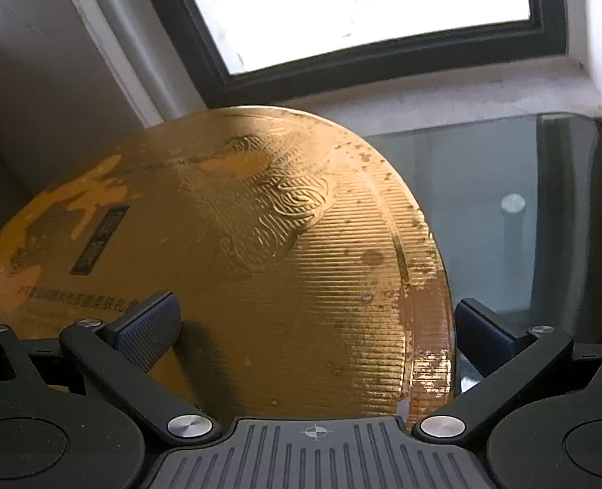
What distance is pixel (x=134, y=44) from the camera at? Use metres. The depth is 0.440 metres.
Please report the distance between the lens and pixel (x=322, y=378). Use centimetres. Estimated at 11.4 centimetres.
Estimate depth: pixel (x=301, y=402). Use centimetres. Pixel (x=301, y=402) sits about 11.2 centimetres away.
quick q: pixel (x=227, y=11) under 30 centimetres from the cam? No.
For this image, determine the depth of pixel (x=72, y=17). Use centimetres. I'd estimate 38.0 centimetres.
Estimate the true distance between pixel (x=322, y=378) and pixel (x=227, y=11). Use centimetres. Roughly 50.4 centimetres in a straight line.
